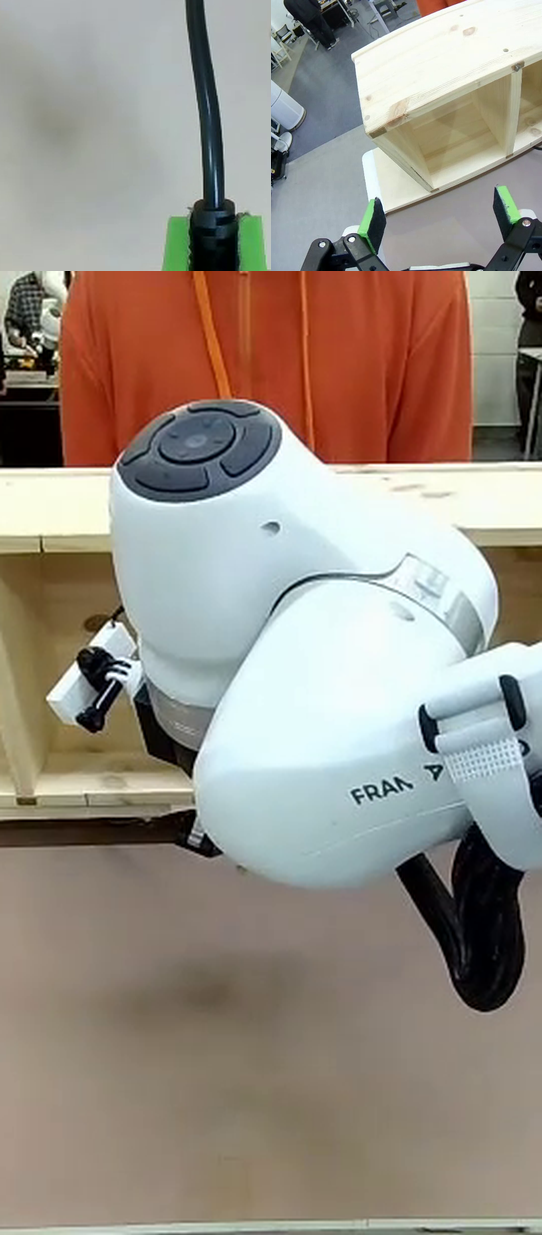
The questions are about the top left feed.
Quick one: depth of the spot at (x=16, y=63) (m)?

0.283 m

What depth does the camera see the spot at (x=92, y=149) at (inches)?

12.0 in

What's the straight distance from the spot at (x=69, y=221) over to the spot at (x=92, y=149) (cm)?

5.0 cm

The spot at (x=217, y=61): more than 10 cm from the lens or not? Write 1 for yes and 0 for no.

1

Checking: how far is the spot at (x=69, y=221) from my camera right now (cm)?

31.1 cm

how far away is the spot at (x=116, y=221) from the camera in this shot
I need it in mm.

319 mm

